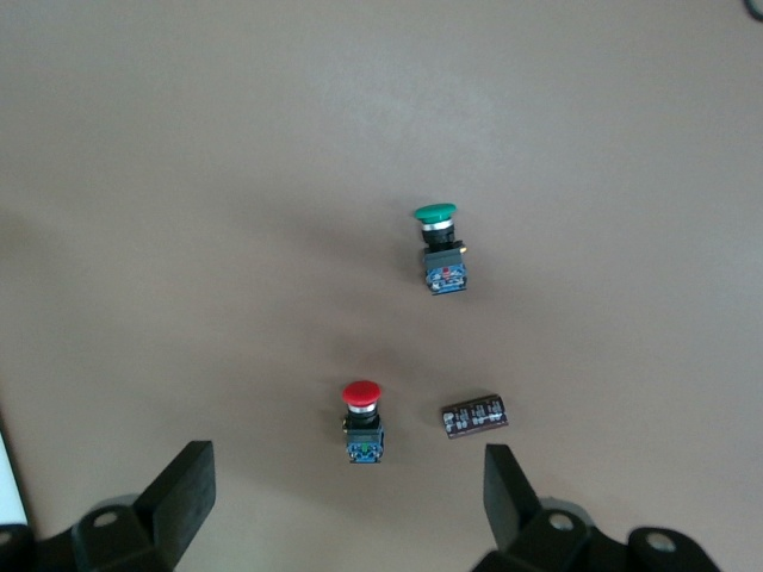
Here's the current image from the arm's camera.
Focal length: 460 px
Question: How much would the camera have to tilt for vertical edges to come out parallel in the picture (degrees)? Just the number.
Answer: 76

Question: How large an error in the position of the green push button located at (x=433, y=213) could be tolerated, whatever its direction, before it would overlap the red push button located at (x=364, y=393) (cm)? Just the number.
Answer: 17.0

